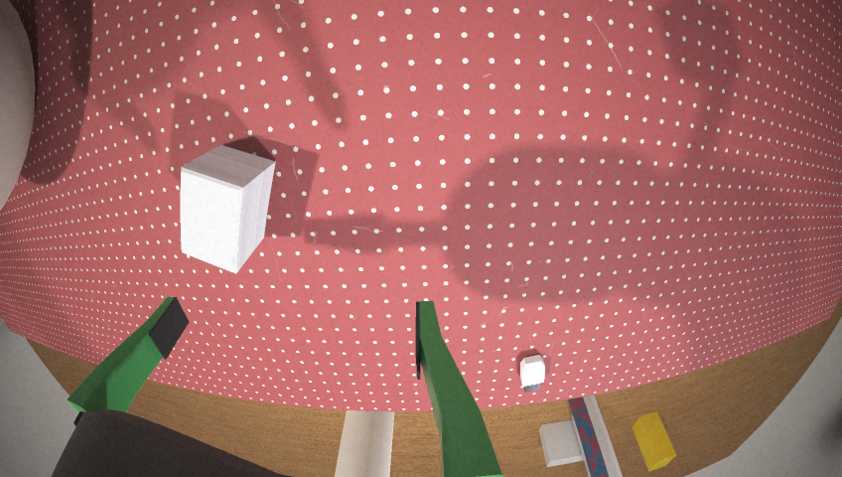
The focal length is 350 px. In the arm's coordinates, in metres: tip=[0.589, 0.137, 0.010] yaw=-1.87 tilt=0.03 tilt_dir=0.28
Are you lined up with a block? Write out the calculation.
Block: at (224, 206)
Spot straight below the gripper: (326, 229)
Offset right in the image ≈ -0.031 m
Offset up in the image ≈ 0.033 m
Image right, in the arm's axes = (cos(yaw), sin(yaw)) = (cos(-1.87), sin(-1.87)) = (-0.295, -0.956)
Image up, in the arm's axes = (-sin(yaw), cos(yaw)) = (0.956, -0.295)
Move = offset right × image right + offset up × image up = -0.031 × (-0.295, -0.956) + 0.033 × (0.956, -0.295) = (0.041, 0.020) m
Goal = tip + move = (0.589, 0.137) + (0.041, 0.020) = (0.630, 0.157) m
Distance to move = √(0.041² + 0.020²) = 0.046 m
Lined up (within 0.02 m)? 0.046 ≥ 0.02, so no
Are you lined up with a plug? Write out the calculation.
Plug: at (532, 373)
Spot straight below the gripper: (326, 229)
Offset right in the image ≈ 0.124 m
Offset up in the image ≈ -0.111 m
Image right, in the arm's axes = (cos(yaw), sin(yaw)) = (cos(-1.87), sin(-1.87)) = (-0.295, -0.956)
Image up, in the arm's axes = (-sin(yaw), cos(yaw)) = (0.956, -0.295)
Move = offset right × image right + offset up × image up = 0.124 × (-0.295, -0.956) + (-0.111) × (0.956, -0.295) = (-0.143, -0.086) m
Goal = tip + move = (0.589, 0.137) + (-0.143, -0.086) = (0.446, 0.051) m
Distance to move = √((-0.143)² + (-0.086)²) = 0.167 m
Lined up (within 0.02 m)? 0.167 ≥ 0.02, so no
